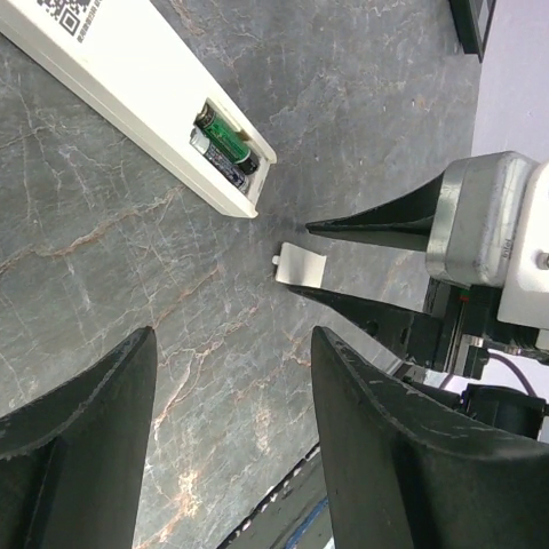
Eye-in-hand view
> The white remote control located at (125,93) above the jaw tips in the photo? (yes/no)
Yes
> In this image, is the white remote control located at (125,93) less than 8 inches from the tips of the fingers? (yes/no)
Yes
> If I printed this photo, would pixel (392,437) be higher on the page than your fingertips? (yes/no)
No
